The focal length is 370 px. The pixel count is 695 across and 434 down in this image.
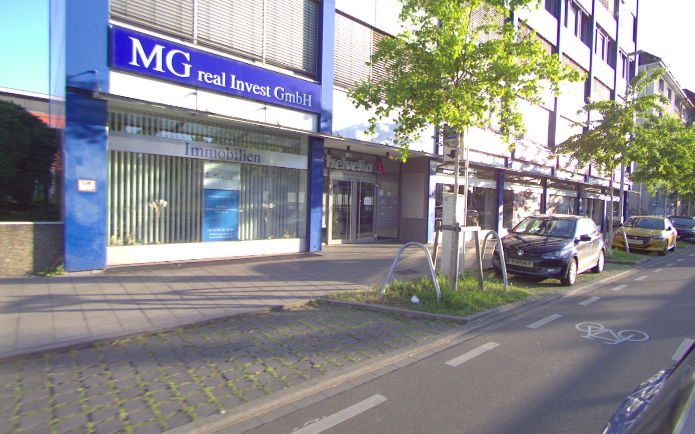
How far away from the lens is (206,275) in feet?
21.6

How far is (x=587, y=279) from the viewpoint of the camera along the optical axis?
840 cm

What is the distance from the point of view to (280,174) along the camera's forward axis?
11.2 m

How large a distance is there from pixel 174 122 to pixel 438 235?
20.4 ft

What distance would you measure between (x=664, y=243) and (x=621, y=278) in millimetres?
7789

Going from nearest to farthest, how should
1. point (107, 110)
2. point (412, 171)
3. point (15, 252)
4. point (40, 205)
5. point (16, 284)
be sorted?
point (16, 284) → point (15, 252) → point (107, 110) → point (40, 205) → point (412, 171)

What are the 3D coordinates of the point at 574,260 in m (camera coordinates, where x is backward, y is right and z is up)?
(-7.77, 4.75, -0.87)

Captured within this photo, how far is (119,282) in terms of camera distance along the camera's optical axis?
5.86 m

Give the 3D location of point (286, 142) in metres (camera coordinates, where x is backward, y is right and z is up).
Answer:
(-10.09, -1.68, 1.97)

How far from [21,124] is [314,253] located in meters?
7.25

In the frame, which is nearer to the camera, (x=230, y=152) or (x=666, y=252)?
(x=230, y=152)

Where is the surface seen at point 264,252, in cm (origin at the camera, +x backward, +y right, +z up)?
(-916, -207, -85)

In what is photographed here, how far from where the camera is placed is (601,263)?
943 centimetres

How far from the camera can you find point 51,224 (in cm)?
635

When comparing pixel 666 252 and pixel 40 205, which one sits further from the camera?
pixel 666 252

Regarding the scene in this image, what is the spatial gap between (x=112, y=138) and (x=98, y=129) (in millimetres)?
397

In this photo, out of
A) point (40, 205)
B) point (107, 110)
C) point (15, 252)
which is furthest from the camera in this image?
point (40, 205)

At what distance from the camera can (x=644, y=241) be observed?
14.4 metres

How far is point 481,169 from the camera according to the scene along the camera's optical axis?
17.3 metres

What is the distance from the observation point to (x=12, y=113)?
7382mm

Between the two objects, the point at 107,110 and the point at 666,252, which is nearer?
the point at 107,110

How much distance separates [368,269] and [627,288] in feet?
17.2

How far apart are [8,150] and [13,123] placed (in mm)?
533
